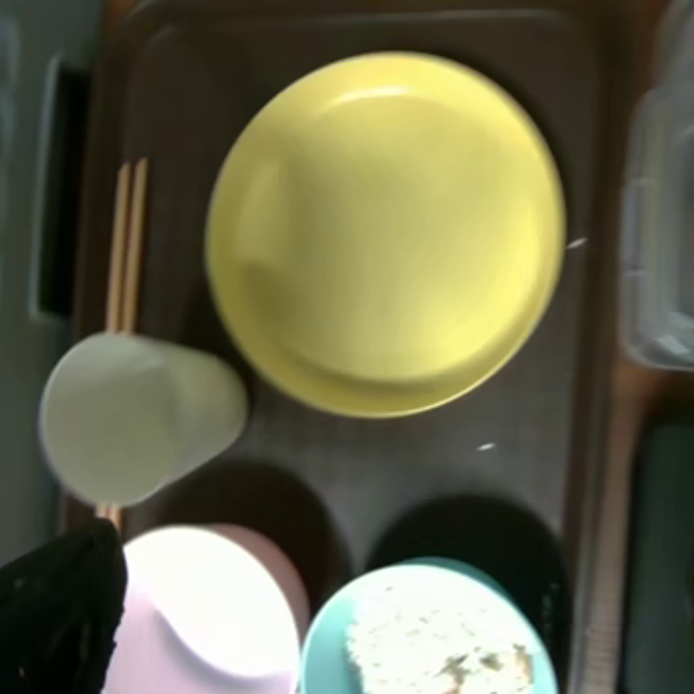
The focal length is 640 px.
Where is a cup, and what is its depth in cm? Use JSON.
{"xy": [145, 398], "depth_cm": 28.1}
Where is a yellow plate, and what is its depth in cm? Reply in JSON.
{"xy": [388, 207], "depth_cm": 33.9}
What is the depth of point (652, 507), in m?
0.311
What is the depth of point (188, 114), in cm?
36.7
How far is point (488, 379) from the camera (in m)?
0.329
